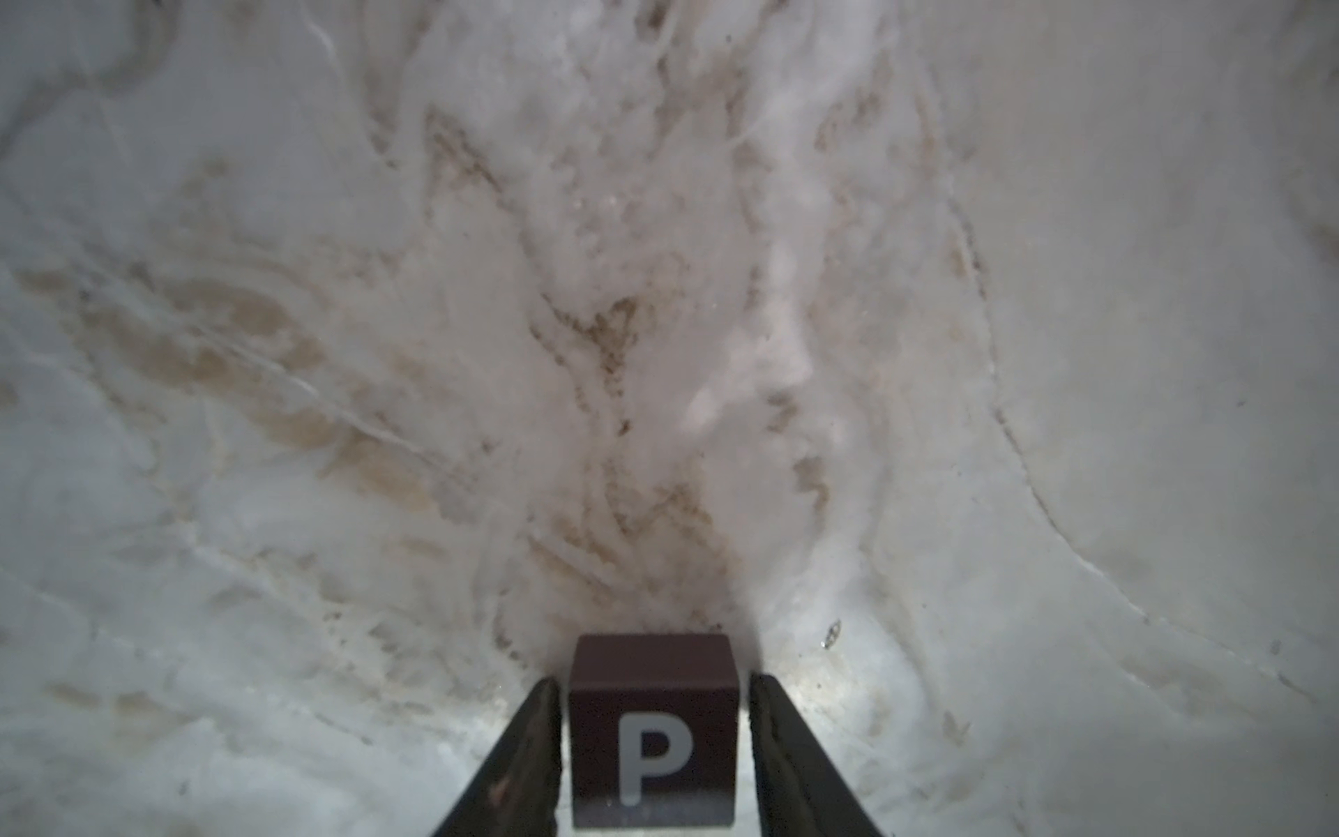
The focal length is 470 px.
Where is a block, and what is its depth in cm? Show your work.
Location: (653, 690)
Endpoints: (570, 730), (737, 730)
Size in pixels = 737 - 570 = 167 px
True size ≈ 2.8 cm
Distance from the camera = focal length * true size / size in pixels = 470 * 2.8 / 167 = 7.9 cm
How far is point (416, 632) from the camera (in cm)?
9.2
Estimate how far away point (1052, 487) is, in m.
0.089
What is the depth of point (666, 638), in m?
0.090
